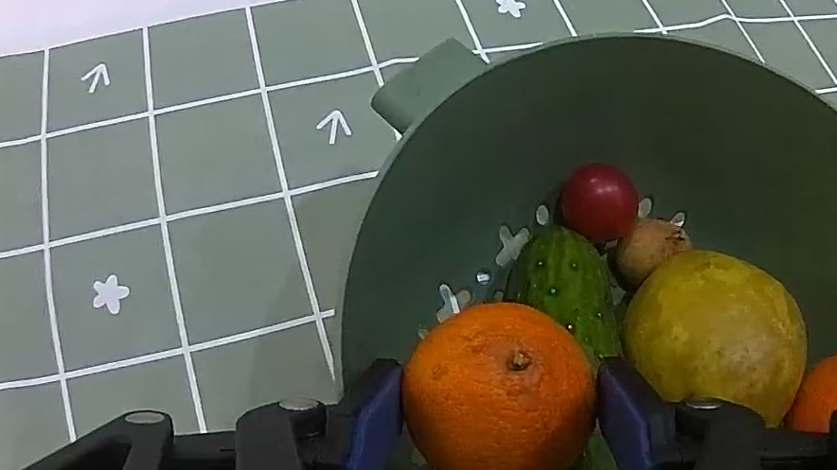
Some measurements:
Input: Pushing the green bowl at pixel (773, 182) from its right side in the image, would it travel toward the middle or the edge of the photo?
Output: the middle
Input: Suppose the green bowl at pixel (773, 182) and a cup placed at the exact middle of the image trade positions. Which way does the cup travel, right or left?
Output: right
